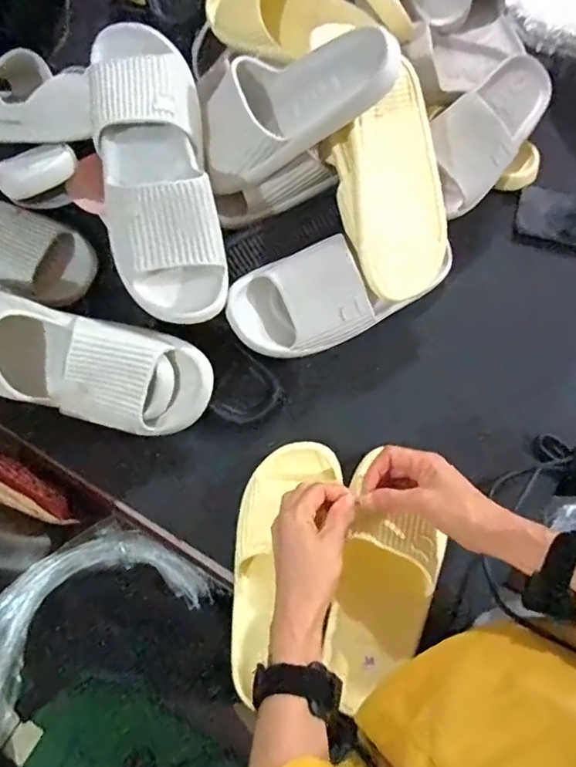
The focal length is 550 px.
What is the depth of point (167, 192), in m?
0.535
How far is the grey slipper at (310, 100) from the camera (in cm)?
56.8
